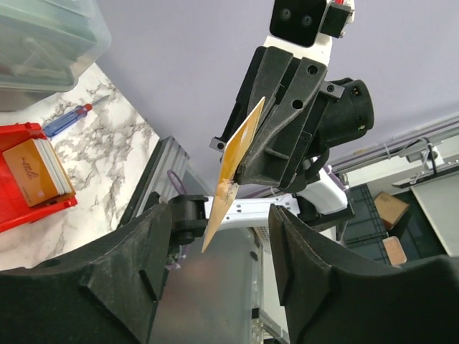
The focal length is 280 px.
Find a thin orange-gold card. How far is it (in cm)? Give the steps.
Position in the image: (23, 158)
Edge pixels: (17, 146), (43, 201)
Span in the image = sqrt((43 - 17)^2 + (201 - 146)^2) = 61 px
True span ≈ 8.5 cm
Depth = focal length * true span / span in the image = 280 * 8.5 / 61 = 39.0 cm
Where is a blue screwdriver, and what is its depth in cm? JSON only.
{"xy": [62, 122], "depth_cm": 48.6}
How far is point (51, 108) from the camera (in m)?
0.494
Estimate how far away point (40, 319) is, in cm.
5.2
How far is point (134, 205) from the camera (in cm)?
59.7
